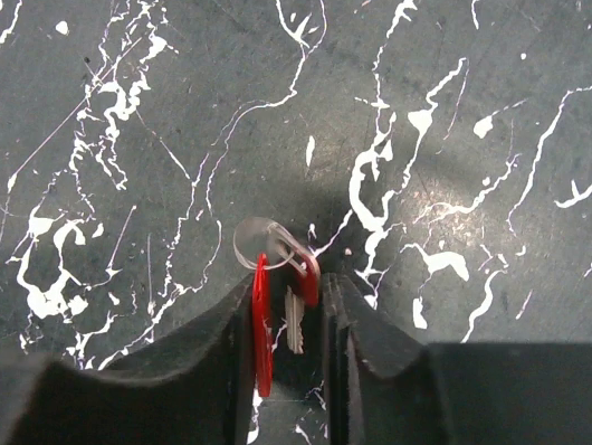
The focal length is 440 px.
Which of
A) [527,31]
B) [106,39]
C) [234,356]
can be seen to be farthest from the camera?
[106,39]

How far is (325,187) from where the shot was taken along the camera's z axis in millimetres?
155

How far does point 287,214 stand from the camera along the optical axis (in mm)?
158

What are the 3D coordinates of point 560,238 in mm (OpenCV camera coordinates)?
(90, 6, 144)

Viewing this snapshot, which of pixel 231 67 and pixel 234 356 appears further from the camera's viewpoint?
pixel 231 67

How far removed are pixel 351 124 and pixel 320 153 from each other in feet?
0.048

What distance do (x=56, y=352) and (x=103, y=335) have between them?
0.022m

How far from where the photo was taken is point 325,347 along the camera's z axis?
0.143 metres

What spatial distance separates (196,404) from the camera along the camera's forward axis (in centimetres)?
6.2

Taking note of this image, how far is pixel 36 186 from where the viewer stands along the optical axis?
17.1 centimetres

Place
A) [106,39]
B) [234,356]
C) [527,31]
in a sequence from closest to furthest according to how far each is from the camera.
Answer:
1. [234,356]
2. [527,31]
3. [106,39]

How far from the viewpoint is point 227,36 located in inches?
6.16

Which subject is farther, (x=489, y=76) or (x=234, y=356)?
(x=489, y=76)

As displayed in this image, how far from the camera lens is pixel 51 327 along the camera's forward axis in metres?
0.175

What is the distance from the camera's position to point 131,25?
162mm

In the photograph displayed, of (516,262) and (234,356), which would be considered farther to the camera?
(516,262)

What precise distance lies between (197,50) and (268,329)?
101mm

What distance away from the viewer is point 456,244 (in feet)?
0.491

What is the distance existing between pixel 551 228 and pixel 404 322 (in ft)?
0.194

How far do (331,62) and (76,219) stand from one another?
4.38 inches

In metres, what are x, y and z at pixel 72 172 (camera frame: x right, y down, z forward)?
(-0.084, -0.019, 0.169)

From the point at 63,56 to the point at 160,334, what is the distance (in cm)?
11.0

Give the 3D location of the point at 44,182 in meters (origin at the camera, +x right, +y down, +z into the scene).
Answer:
(-0.096, -0.015, 0.171)
